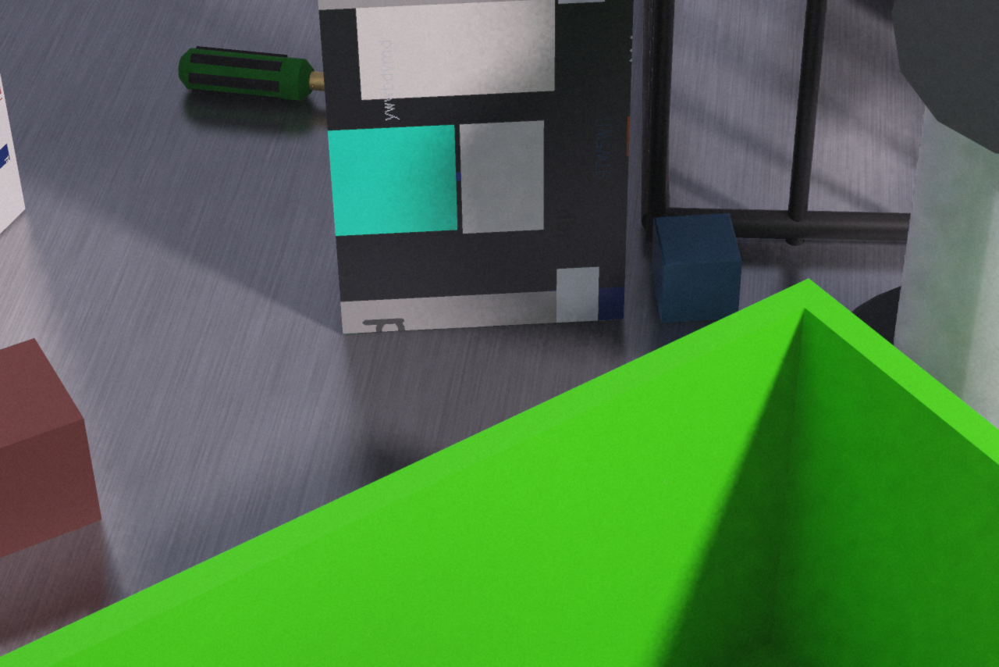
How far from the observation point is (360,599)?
49.3 centimetres

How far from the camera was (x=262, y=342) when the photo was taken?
0.708 meters

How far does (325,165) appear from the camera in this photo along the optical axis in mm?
779

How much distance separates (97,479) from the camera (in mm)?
662

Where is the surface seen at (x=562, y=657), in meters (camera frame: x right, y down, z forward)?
(0.015, 0.079, 0.551)

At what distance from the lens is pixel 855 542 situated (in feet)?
1.803

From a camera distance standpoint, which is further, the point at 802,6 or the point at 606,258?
the point at 802,6

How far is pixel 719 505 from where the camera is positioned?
55.5 cm

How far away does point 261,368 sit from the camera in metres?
0.698

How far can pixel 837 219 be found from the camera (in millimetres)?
735

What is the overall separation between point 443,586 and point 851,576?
11.2cm

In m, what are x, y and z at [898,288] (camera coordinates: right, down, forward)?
(0.119, -0.013, 0.669)

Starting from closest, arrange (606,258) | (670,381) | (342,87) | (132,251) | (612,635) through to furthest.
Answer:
1. (670,381)
2. (612,635)
3. (342,87)
4. (606,258)
5. (132,251)

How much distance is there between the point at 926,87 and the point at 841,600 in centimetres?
13.0

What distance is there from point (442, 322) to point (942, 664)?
227mm

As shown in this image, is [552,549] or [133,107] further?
[133,107]

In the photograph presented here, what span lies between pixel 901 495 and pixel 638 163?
275mm
